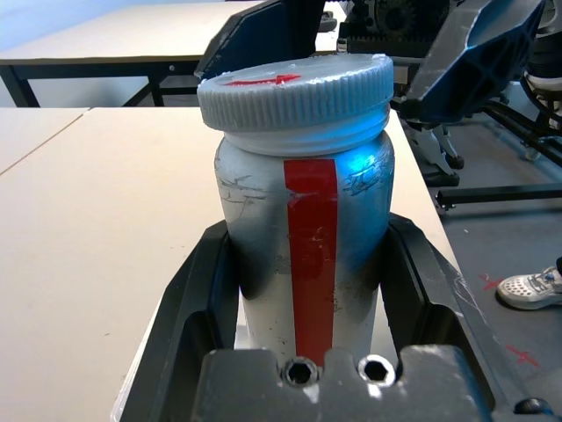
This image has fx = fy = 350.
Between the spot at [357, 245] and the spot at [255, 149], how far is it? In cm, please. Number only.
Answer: 3.7
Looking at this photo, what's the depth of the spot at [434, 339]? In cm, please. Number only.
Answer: 8.1
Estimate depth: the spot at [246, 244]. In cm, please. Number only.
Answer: 9.7
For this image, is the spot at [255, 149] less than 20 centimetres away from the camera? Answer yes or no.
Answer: yes
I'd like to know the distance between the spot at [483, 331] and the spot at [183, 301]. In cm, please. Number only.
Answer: 6.5
